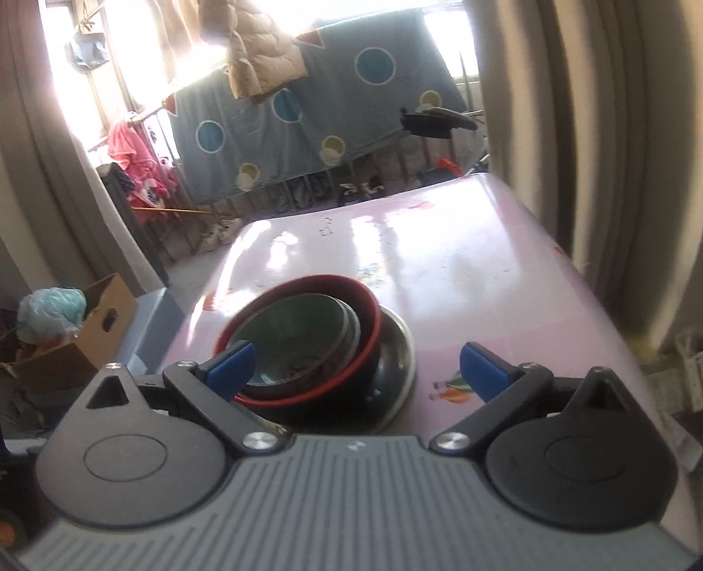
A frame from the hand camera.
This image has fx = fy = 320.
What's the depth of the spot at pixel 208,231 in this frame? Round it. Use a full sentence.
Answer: The depth of the spot at pixel 208,231 is 7 ft.
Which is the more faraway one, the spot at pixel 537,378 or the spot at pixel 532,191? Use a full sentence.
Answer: Between the spot at pixel 537,378 and the spot at pixel 532,191, the greater distance from the camera belongs to the spot at pixel 532,191.
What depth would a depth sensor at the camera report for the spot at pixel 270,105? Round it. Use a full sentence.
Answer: The image puts the spot at pixel 270,105 at a depth of 6 ft.
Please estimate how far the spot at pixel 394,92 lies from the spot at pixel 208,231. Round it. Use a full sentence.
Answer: Taking depth into account, the spot at pixel 394,92 and the spot at pixel 208,231 are 5 ft apart.
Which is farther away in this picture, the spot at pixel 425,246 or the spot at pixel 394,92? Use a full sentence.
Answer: Between the spot at pixel 425,246 and the spot at pixel 394,92, the more distant from the lens is the spot at pixel 394,92.
